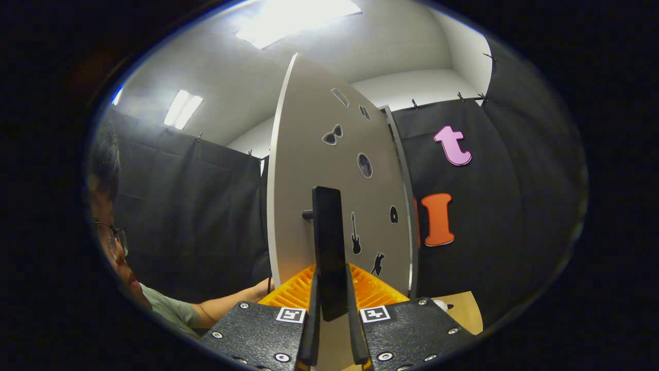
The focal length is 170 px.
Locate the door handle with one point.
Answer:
[329,247]

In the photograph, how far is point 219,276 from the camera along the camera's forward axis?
1.016 feet

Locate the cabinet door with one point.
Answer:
(329, 170)
